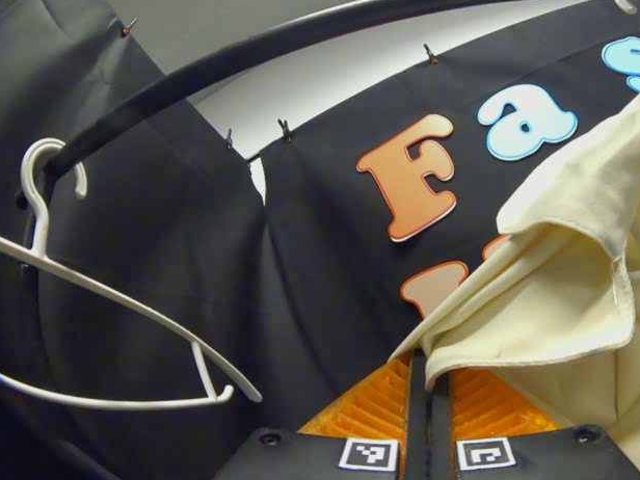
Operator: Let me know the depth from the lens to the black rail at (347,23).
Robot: approx. 4.8 in
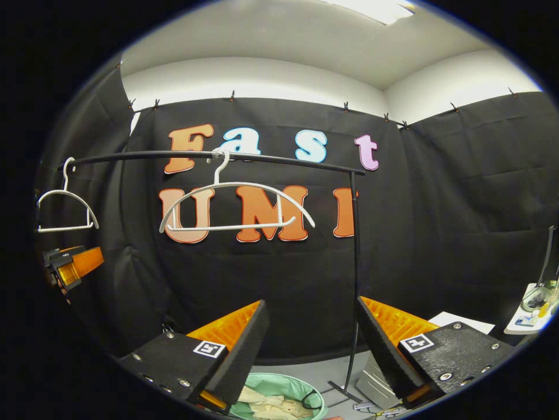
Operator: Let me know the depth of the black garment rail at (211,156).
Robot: approx. 16.2 in
